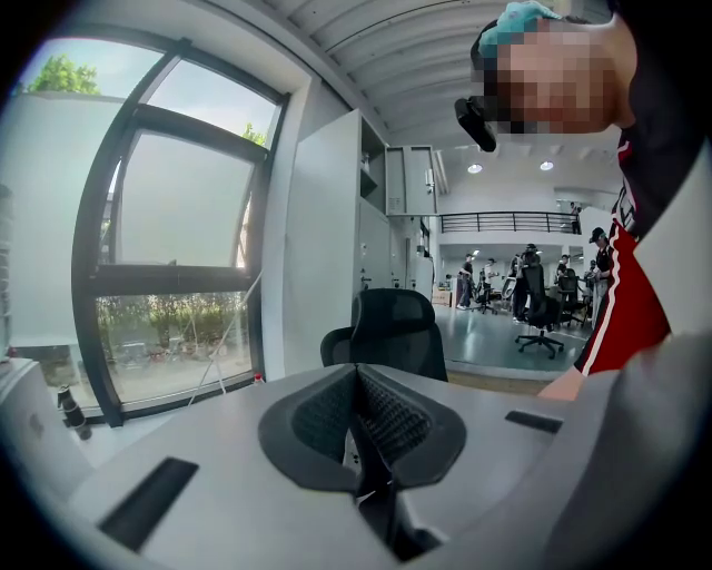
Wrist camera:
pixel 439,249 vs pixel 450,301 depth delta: 29.4 inches.
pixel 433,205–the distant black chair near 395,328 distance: 24.4 inches.
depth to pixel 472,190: 183.9 inches.
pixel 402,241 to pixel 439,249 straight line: 207.3 inches.
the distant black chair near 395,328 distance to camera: 23.1 inches.
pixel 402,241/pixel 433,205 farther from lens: Pixel 402,241.
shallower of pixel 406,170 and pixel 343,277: Pixel 343,277.
